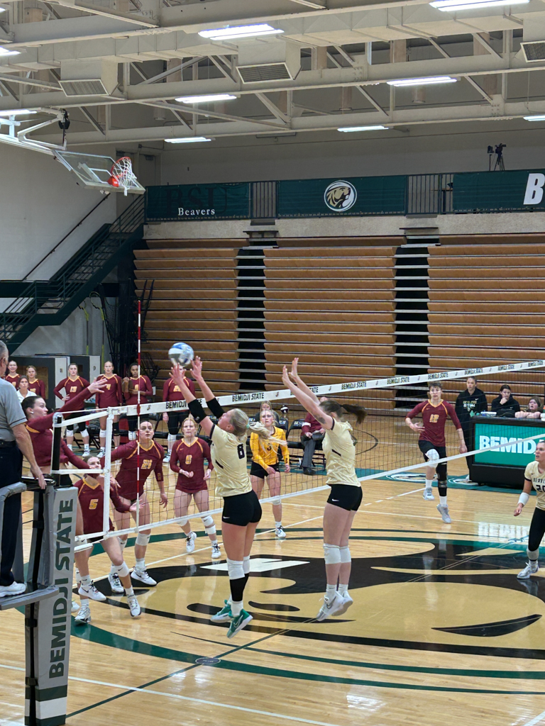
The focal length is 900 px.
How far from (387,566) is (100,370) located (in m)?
16.7

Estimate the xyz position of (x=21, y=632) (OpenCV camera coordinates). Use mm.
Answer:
(-2376, 2551, 8516)

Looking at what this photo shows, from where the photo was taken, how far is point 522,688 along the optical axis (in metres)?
6.96

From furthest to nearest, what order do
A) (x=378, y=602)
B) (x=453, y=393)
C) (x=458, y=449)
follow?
1. (x=453, y=393)
2. (x=458, y=449)
3. (x=378, y=602)

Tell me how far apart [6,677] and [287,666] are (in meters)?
2.28

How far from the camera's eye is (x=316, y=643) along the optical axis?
8.09m

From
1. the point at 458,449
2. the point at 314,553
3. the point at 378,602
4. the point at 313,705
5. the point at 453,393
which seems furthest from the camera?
the point at 453,393

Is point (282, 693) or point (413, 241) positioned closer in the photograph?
point (282, 693)

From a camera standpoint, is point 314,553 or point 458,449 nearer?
point 314,553

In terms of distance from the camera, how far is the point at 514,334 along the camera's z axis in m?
22.5

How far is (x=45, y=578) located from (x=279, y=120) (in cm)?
1726

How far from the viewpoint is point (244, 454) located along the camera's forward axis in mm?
7512

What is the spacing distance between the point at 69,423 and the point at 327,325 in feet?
60.2

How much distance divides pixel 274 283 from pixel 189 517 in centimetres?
1611

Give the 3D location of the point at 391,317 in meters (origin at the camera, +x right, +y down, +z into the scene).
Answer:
(3.19, -1.23, 24.14)

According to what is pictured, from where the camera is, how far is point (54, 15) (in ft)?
58.4

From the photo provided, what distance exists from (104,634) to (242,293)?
19.0m

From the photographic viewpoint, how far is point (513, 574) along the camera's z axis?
10188 millimetres

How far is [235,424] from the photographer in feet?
24.0

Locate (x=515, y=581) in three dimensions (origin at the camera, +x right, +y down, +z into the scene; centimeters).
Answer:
(269, 241, 995)

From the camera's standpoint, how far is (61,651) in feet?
21.1

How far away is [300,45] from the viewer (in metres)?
15.0

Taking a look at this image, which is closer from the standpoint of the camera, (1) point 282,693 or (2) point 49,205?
(1) point 282,693
